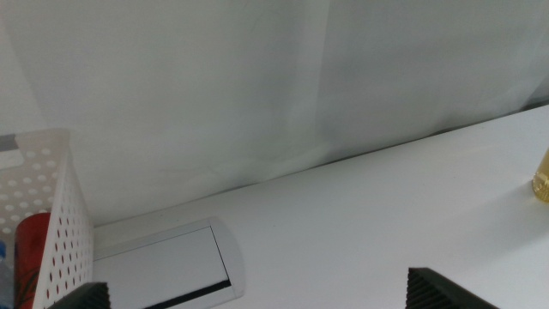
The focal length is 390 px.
camera to the red can at (x=31, y=257) distance pls
a. 99 mm
b. 382 mm
c. 194 mm

b.

Is point (x=99, y=266) in front of point (x=63, y=184), as seen from the camera?
a. Yes
b. No

b.

The red can at (x=31, y=257) from point (x=490, y=232), distance?
a. 864 mm
b. 174 mm
c. 297 mm
d. 506 mm

d.

depth from camera for point (x=256, y=145)
a. 501 mm
b. 109 mm
c. 51 mm
d. 234 mm

a.

From where this photo was taken, how far away is point (x=490, y=232)?
a. 313 mm
b. 471 mm

b.

